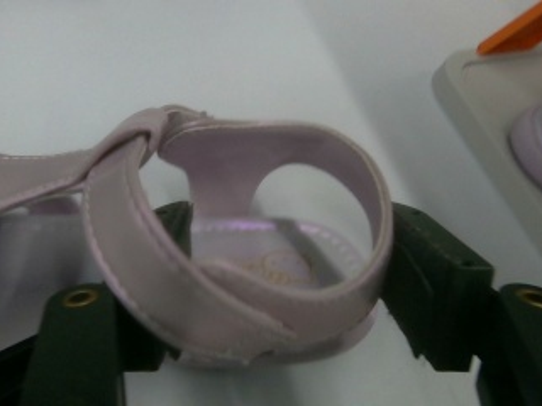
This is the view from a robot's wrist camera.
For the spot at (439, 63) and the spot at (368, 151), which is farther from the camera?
the spot at (439, 63)

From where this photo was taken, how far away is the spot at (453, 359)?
roughly 7.4 cm

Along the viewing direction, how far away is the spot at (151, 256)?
roughly 6.5 cm

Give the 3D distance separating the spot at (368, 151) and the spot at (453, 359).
roughly 11.9 cm

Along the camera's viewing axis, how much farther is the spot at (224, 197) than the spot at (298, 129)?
roughly 2.4 cm

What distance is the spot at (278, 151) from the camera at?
roughly 10.8 cm

